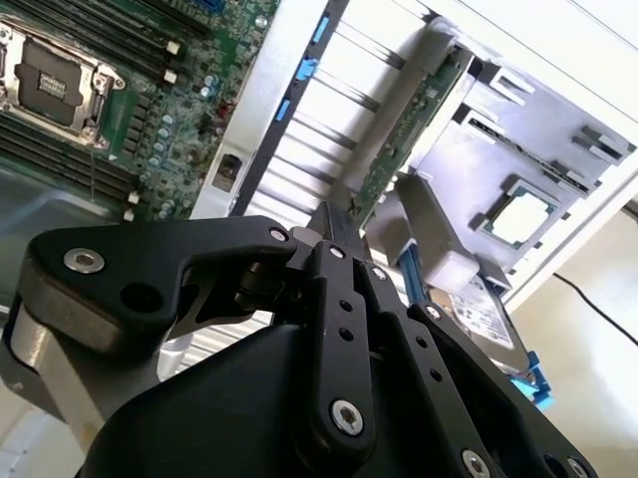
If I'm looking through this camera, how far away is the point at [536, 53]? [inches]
12.5
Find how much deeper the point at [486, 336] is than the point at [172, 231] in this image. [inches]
8.8
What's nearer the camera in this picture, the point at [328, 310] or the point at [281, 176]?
point at [328, 310]
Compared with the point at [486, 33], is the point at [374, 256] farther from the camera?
yes
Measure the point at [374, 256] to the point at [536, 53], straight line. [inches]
9.1
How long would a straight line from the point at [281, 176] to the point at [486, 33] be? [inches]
8.2
